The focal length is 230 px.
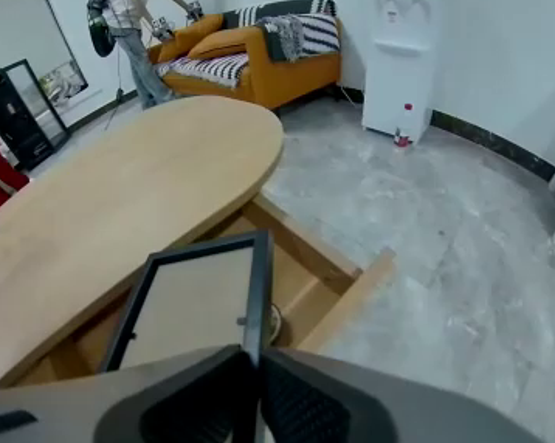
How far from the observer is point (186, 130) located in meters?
0.382

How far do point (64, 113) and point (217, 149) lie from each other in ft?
10.244

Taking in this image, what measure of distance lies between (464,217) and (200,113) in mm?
917

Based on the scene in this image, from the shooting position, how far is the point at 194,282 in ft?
0.456

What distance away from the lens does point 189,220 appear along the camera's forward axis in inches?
9.07

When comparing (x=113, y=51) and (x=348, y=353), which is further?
(x=113, y=51)

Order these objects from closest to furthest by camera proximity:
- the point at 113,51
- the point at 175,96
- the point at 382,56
1. the point at 382,56
2. the point at 175,96
3. the point at 113,51

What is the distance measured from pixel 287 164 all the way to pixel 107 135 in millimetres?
742

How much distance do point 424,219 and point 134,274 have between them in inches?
34.33

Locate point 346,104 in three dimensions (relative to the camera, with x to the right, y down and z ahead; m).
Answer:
(0.461, -0.772, 1.451)

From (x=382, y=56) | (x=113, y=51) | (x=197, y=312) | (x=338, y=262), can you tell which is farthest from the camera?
(x=113, y=51)

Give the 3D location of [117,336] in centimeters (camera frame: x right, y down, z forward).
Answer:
(-10.3, 7.4, 12.0)

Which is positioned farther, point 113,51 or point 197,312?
point 113,51

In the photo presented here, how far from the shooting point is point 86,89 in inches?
80.88

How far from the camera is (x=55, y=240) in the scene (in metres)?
0.236

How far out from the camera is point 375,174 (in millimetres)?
946

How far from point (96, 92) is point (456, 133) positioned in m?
3.483

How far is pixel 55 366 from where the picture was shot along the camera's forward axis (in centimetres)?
16.8

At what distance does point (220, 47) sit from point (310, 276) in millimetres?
1446

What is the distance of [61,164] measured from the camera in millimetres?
403

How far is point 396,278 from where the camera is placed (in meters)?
0.638

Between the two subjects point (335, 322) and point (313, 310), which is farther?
point (313, 310)

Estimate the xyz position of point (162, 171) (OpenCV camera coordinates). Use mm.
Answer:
(-161, -73, 304)
